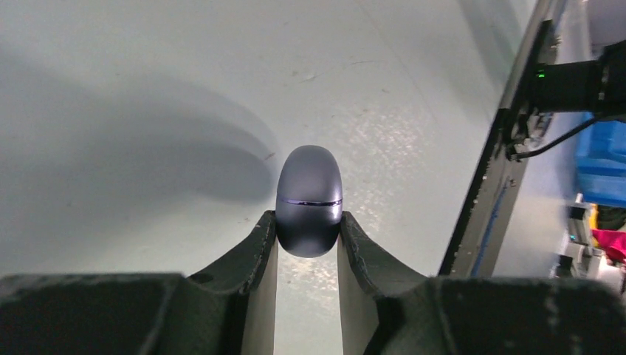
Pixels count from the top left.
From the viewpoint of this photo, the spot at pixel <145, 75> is 13.1 centimetres away.
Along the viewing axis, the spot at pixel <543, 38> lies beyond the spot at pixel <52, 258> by 30.7 centimetres.
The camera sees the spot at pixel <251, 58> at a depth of 16.2 centimetres.
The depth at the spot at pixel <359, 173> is 22.9 centimetres.
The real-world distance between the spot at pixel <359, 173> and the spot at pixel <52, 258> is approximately 17.5 centimetres.
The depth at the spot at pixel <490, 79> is 35.8 centimetres.
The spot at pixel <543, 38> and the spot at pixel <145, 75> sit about 50.2 centimetres from each other.
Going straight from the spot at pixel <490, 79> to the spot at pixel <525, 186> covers 21.6 centimetres.
